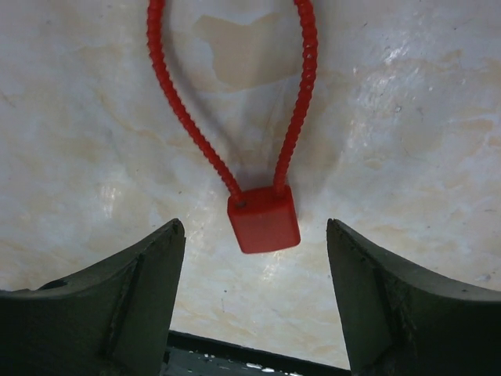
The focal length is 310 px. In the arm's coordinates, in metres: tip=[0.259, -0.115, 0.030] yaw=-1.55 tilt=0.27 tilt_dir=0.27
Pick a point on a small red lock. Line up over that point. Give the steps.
Small red lock: pixel (264, 218)
Going straight down, the gripper lands at: (257, 222)
Error right in the image ≈ 0.004 m
Error up in the image ≈ 0.003 m
Image right, in the arm's axes = (cos(yaw), sin(yaw)) = (cos(-1.55), sin(-1.55)) = (0.021, -1.000)
Image up, in the arm's axes = (-sin(yaw), cos(yaw)) = (1.000, 0.021)
Move = error right × image right + error up × image up = 0.004 × (0.021, -1.000) + 0.003 × (1.000, 0.021) = (0.003, -0.004) m
New position = tip + move = (0.259, -0.115) + (0.003, -0.004) = (0.262, -0.119) m
Length of the move = √(0.003² + (-0.004)²) = 0.005 m
Lined up already (within 0.02 m)? 0.005 < 0.02, so yes
